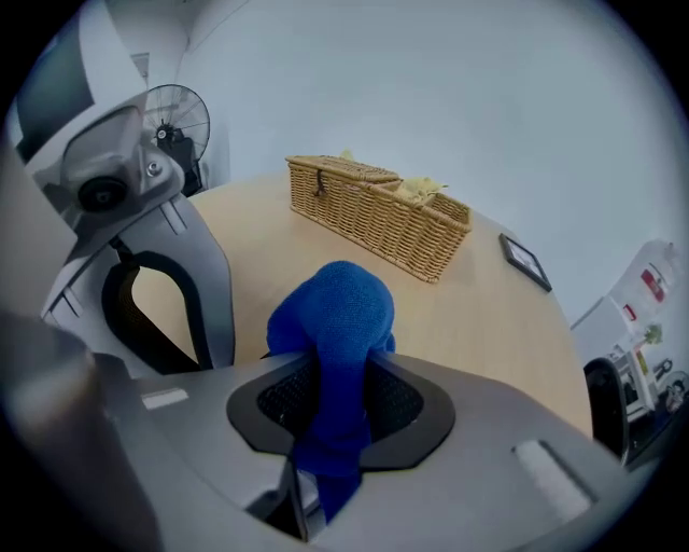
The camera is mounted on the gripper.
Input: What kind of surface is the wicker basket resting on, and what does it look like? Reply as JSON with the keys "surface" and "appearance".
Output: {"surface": "table", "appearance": "light wood"}
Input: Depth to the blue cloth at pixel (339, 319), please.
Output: 9.6 cm.
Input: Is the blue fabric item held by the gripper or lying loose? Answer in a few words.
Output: Held between the gripper's fingers
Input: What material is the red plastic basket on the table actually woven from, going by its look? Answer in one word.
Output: Wicker
